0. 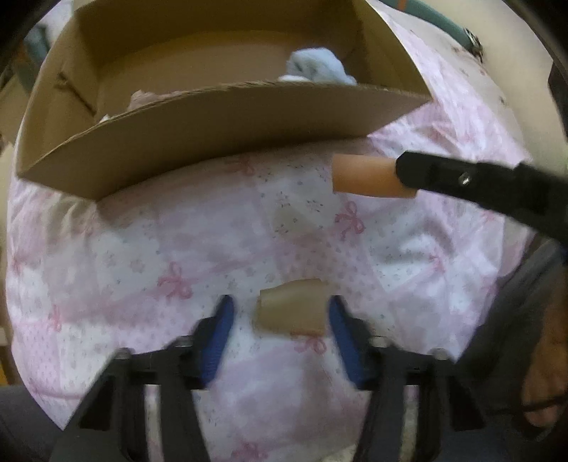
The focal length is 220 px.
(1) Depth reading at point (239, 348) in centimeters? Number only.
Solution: 12.0
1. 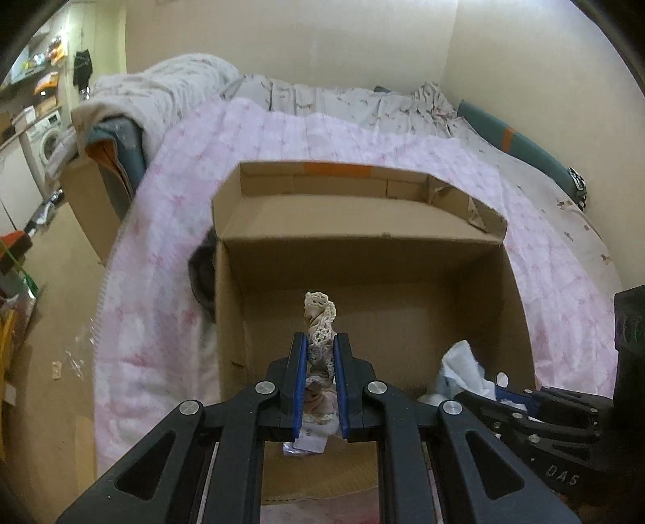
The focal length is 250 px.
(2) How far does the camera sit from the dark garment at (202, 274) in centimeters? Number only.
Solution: 26.0
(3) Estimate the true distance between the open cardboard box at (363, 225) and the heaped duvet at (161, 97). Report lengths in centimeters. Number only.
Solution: 53.3
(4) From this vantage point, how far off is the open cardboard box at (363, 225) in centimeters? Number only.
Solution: 19.6
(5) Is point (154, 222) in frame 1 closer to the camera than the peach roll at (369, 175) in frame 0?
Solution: no
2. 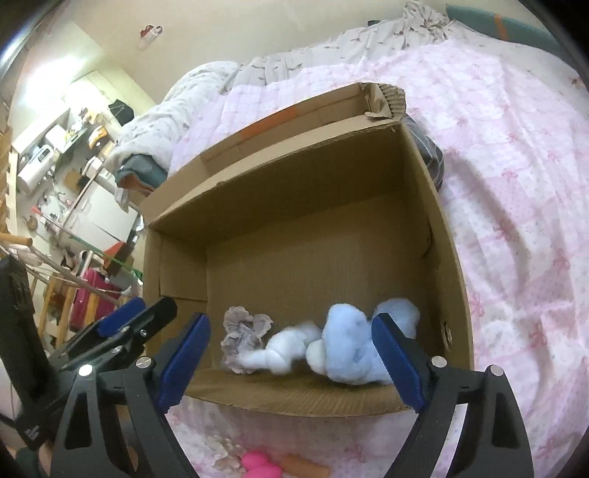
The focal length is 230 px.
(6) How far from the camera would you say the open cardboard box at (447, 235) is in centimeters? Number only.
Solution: 10.3
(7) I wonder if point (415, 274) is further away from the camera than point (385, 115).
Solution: yes
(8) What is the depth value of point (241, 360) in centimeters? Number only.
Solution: 21.7
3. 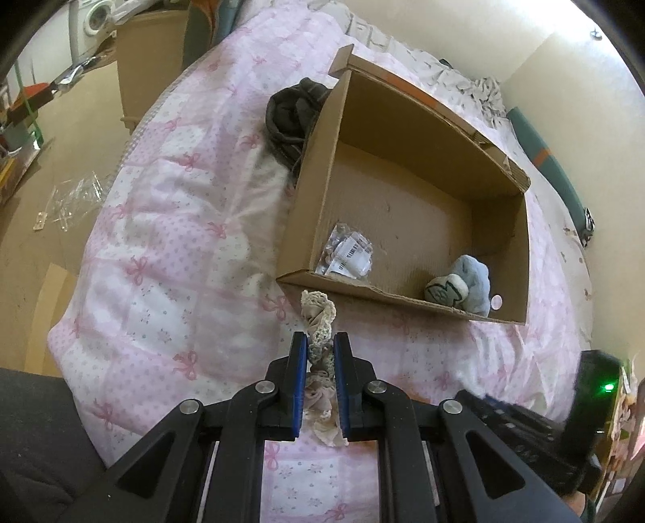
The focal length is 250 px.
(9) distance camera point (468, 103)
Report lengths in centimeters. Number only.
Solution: 86.6
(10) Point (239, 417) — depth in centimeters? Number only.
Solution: 6.1
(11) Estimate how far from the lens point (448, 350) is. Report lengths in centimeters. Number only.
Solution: 24.8
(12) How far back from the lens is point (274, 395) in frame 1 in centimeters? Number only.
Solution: 7.1
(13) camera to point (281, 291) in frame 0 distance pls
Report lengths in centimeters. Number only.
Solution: 12.9
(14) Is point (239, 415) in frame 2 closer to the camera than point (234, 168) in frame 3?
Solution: yes
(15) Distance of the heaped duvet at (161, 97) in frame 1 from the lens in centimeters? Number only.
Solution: 35.1
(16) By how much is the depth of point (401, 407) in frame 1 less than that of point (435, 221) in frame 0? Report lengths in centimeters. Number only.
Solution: 9.8
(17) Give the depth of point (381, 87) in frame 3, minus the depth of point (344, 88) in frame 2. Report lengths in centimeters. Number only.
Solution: -7.8
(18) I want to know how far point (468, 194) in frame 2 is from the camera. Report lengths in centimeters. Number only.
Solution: 20.2
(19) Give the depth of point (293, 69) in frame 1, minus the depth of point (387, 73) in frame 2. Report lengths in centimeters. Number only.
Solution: 68.9
